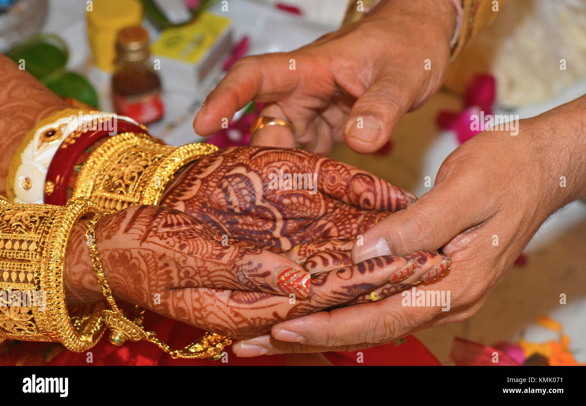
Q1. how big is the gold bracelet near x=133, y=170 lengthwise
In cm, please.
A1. Probably 7.8 centimeters.

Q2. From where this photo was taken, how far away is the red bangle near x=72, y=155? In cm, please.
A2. I'd estimate 44.5 centimeters.

